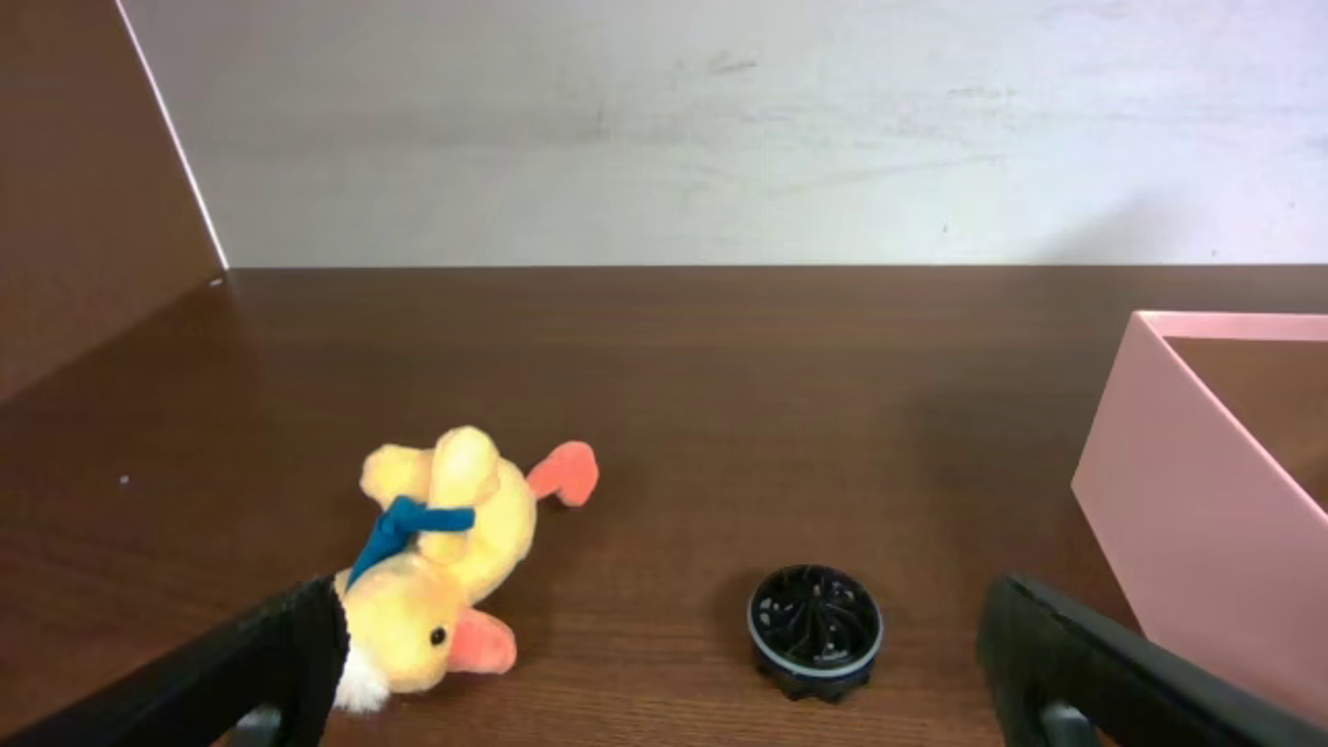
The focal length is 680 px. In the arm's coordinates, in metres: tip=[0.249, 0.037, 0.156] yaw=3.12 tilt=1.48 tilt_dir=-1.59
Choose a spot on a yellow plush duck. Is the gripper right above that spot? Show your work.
Yellow plush duck: pixel (443, 559)
Spot straight below the gripper: below the image
Gap right in the image ≈ -0.095 m
Gap up in the image ≈ 0.127 m
Image right, in the arm's axes = (cos(yaw), sin(yaw)) = (cos(3.12), sin(3.12)) = (-1.000, 0.022)
Image up, in the arm's axes = (-sin(yaw), cos(yaw)) = (-0.022, -1.000)
Move = gap right × image right + gap up × image up = -0.095 × (-1.000, 0.022) + 0.127 × (-0.022, -1.000) = (0.092, -0.129) m
Target = tip + move = (0.249, 0.037) + (0.092, -0.129) = (0.341, -0.092) m
Length of the move = √(0.092² + (-0.129)²) = 0.158 m
Lined up (within 0.02 m)? 0.158 ≥ 0.02, so no
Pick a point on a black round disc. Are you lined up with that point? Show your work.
Black round disc: pixel (816, 621)
Spot straight below the gripper: below the image
Gap right in the image ≈ 0.053 m
Gap up in the image ≈ 0.111 m
Image right, in the arm's axes = (cos(yaw), sin(yaw)) = (cos(3.12), sin(3.12)) = (-1.000, 0.022)
Image up, in the arm's axes = (-sin(yaw), cos(yaw)) = (-0.022, -1.000)
Move = gap right × image right + gap up × image up = 0.053 × (-1.000, 0.022) + 0.111 × (-0.022, -1.000) = (-0.055, -0.110) m
Target = tip + move = (0.249, 0.037) + (-0.055, -0.110) = (0.194, -0.073) m
Length of the move = √((-0.055)² + (-0.110)²) = 0.123 m
Lined up (within 0.02 m)? 0.123 ≥ 0.02, so no
